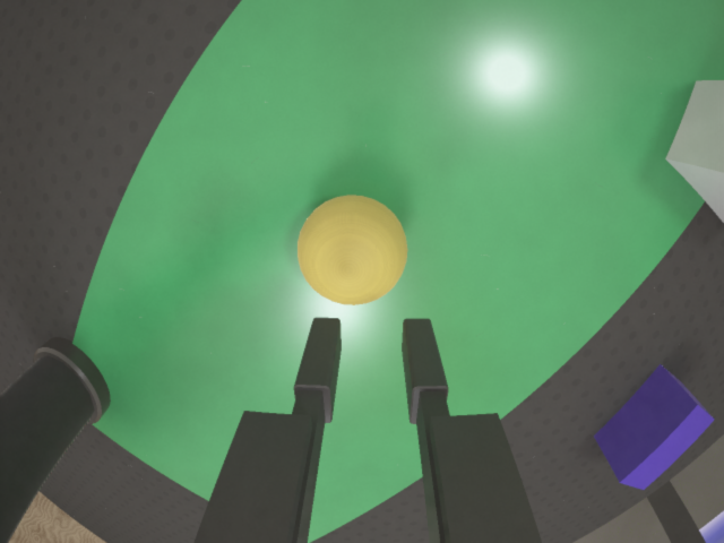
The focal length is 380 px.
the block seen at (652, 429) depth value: 9 inches
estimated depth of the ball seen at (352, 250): 6 inches
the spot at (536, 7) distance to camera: 6 inches
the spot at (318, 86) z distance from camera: 7 inches
